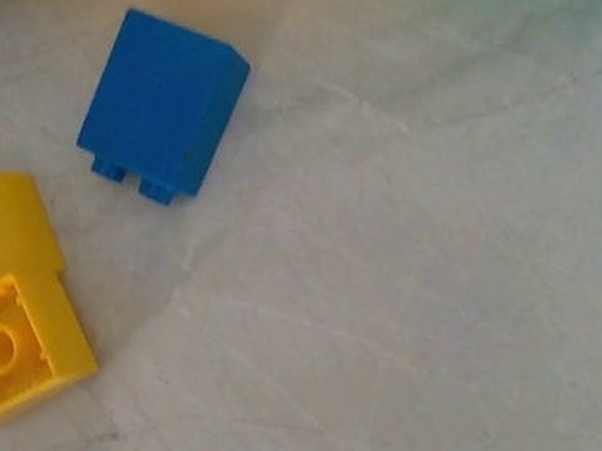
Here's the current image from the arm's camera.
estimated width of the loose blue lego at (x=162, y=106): 3.4 cm.
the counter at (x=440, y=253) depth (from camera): 16.0 cm.
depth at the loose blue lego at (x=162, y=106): 16.3 cm.
